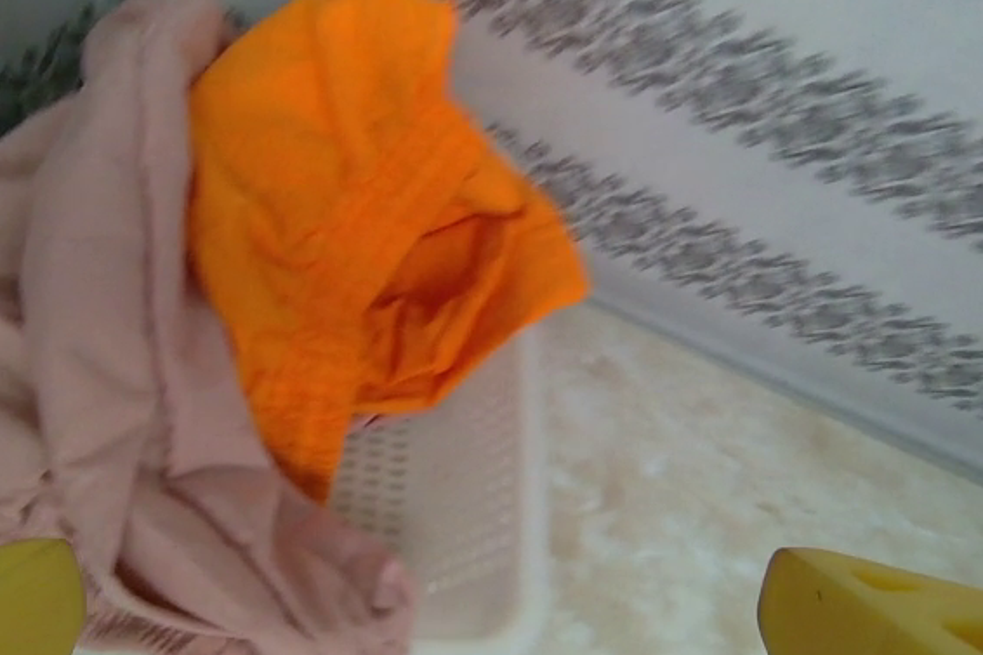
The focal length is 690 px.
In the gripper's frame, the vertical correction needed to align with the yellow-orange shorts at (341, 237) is 0.040 m down.
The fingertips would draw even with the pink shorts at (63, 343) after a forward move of 0.149 m.
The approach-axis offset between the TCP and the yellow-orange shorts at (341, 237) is 0.268 m.
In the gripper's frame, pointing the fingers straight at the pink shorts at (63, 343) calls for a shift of 0.130 m left and 0.041 m down.
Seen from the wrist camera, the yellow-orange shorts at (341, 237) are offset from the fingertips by 0.041 m left.
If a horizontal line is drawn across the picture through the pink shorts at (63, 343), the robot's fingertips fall below it.
